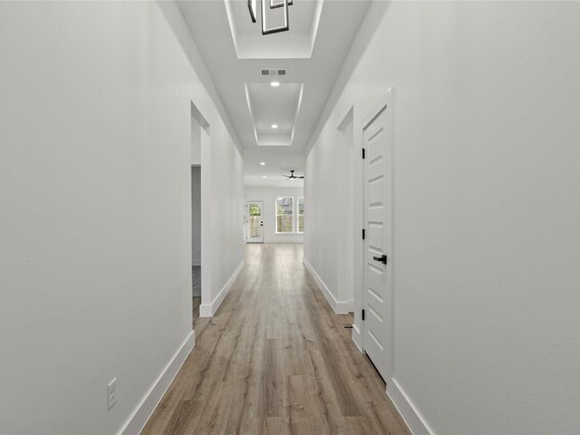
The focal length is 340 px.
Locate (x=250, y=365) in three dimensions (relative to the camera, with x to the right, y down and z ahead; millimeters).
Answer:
(-328, 1211, 2752)

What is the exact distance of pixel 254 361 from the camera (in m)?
2.83

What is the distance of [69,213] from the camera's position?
4.06 ft

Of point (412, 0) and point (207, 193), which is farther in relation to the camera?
point (207, 193)

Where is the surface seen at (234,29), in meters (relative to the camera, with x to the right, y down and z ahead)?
(-0.55, -1.88, 3.35)

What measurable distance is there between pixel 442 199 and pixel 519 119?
55cm

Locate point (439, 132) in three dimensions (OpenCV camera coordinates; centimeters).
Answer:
(71, -40, 163)

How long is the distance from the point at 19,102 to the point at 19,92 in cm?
3

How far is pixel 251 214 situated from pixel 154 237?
13810 millimetres

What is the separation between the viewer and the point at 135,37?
1.84 meters

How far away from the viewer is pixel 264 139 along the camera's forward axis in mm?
7703

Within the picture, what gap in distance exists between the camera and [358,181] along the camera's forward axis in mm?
3224

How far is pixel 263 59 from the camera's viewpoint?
3594mm

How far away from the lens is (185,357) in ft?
9.19

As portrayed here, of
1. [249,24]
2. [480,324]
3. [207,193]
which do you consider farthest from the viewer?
[207,193]

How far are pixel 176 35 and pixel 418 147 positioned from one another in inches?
80.9

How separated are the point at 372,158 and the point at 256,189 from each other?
43.5 ft

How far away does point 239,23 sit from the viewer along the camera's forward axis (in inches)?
133

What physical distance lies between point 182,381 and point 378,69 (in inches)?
107

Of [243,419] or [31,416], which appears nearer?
[31,416]

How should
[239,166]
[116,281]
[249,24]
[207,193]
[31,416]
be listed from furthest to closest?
[239,166]
[207,193]
[249,24]
[116,281]
[31,416]

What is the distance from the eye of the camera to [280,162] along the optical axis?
976 cm

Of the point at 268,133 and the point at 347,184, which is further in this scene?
the point at 268,133
